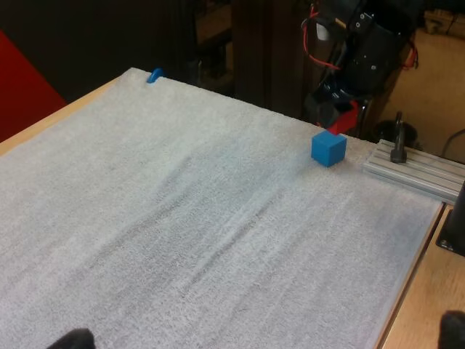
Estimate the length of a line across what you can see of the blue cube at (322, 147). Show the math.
Actual span ≈ 5.6 cm
Edge pixels: (310, 146), (345, 151)
Apparent span = √((345 - 310)² + (151 - 146)²) = 35 px
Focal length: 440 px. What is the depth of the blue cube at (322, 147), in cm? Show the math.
Distance = focal length · actual span / apparent span = 440 · 5.6 / 35 = 70.4 cm
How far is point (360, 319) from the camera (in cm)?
50.8
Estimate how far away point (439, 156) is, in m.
0.704
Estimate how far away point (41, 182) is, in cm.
72.3
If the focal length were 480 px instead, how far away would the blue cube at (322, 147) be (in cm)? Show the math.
Distance = focal length · actual span / apparent span = 480 · 5.6 / 35 = 76.8 cm
